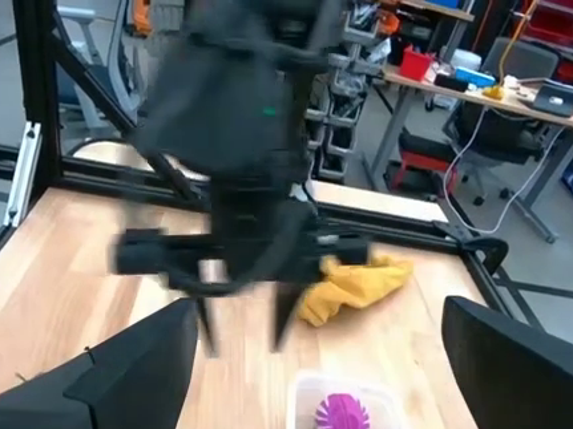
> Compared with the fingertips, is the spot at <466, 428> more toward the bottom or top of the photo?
Bottom
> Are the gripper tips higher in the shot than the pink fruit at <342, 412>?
Yes
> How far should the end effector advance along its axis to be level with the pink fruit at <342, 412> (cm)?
23.9 cm
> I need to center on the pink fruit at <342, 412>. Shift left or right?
Right
